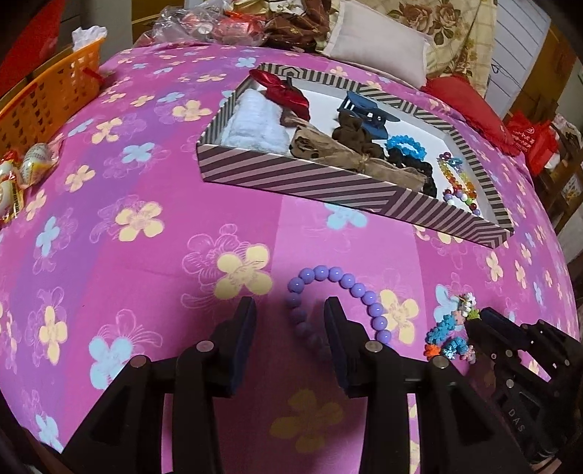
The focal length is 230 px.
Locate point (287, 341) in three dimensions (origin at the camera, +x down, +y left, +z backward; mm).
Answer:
(58, 2, -119)

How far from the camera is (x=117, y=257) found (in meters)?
0.124

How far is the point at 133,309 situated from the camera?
11.0 cm

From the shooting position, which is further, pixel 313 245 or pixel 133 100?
pixel 133 100

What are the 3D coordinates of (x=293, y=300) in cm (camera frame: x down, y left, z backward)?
(3.7, -0.1, -13.0)

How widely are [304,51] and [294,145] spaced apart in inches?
28.62

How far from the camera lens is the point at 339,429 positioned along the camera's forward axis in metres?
0.093

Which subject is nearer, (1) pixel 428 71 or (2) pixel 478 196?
(2) pixel 478 196

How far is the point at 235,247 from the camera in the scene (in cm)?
14.4

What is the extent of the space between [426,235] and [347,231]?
0.269ft

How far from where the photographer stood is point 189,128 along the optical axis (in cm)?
20.6

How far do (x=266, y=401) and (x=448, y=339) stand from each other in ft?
0.452

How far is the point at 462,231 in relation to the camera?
179 mm

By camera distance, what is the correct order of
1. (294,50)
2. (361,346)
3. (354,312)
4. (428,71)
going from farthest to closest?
1. (428,71)
2. (294,50)
3. (354,312)
4. (361,346)

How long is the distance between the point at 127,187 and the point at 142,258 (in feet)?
0.246

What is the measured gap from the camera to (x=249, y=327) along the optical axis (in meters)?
0.098

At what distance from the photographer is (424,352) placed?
4.89 inches

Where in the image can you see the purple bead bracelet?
(350, 288)
